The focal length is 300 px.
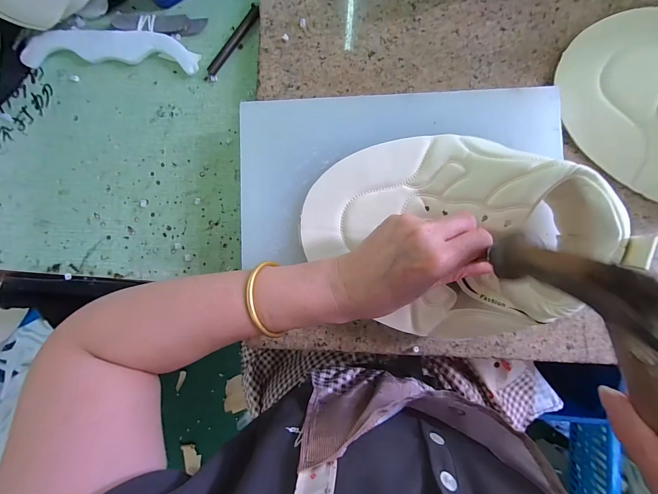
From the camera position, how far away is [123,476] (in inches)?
6.60

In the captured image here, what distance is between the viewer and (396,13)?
311 millimetres

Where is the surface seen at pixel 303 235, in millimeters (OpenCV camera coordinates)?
(-23, -11, 274)

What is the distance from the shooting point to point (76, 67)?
337 millimetres

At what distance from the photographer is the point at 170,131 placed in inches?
13.29

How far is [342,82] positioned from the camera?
1.025ft

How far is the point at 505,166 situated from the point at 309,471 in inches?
10.15

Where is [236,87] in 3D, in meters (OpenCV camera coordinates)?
(-0.103, -0.177, 0.335)

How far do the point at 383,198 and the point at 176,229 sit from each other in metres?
0.227

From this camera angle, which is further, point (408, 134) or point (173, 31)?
point (173, 31)

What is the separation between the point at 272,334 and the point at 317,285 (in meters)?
0.052

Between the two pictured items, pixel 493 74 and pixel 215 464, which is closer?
pixel 215 464

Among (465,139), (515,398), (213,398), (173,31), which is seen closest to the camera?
(465,139)

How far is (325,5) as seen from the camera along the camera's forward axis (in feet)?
1.037

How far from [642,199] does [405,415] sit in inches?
12.06

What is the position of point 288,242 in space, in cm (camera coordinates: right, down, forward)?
(-3.7, -0.4, 27.7)

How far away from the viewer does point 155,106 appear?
13.27 inches

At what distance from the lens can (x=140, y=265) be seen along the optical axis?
33.2cm

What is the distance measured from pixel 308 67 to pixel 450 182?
0.620ft

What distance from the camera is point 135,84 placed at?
337 millimetres

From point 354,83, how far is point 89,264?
0.344 meters

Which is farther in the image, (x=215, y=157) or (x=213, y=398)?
(x=213, y=398)

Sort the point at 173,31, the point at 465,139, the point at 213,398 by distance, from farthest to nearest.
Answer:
the point at 213,398 > the point at 173,31 > the point at 465,139
